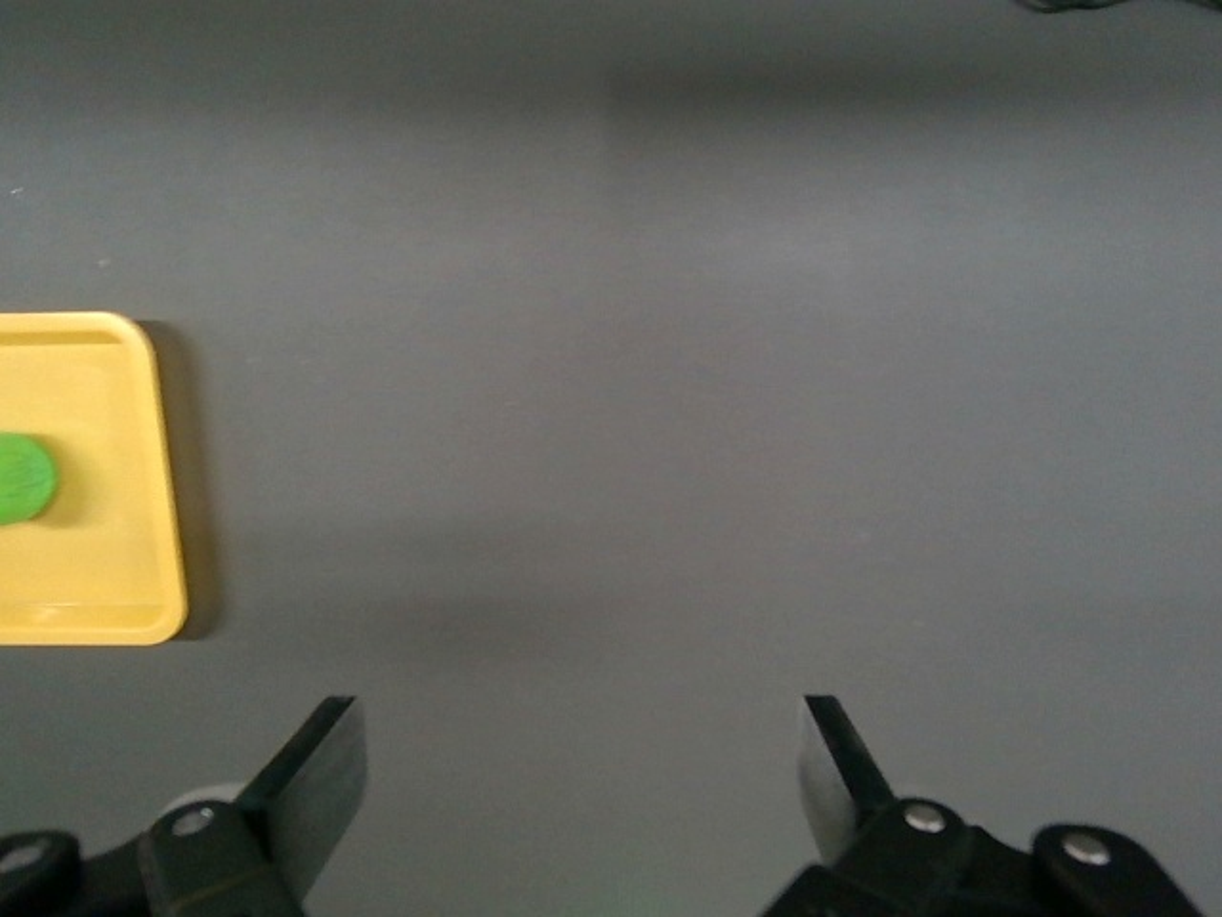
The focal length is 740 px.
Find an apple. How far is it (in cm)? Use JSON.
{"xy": [23, 478], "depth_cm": 57.6}
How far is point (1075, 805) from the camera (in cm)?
60.2
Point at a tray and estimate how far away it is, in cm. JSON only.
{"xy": [161, 572], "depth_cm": 58.0}
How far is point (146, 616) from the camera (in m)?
0.611
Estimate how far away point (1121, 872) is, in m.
0.091
